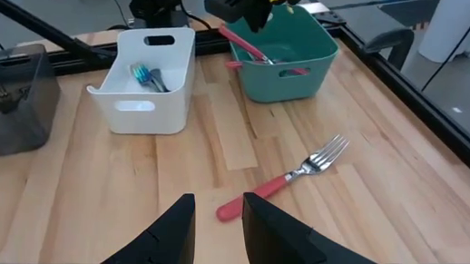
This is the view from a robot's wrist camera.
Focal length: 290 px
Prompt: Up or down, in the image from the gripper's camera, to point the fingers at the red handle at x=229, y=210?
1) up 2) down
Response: 2

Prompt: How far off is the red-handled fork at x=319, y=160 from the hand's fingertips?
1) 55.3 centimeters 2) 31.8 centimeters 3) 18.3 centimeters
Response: 2

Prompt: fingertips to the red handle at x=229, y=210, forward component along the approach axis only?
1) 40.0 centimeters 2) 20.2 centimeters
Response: 2

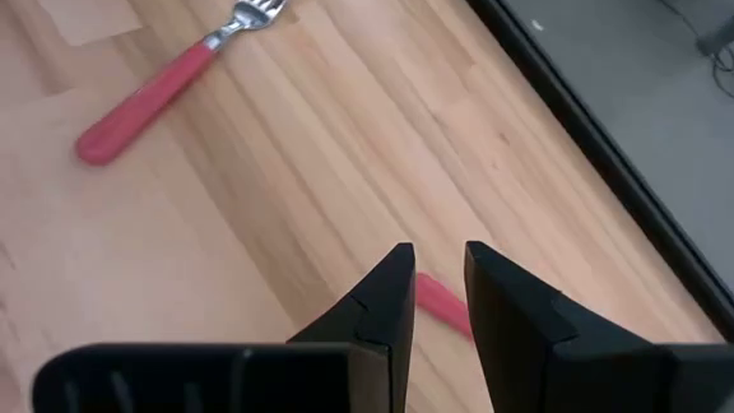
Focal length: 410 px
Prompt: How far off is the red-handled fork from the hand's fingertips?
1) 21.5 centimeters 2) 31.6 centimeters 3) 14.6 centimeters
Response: 1

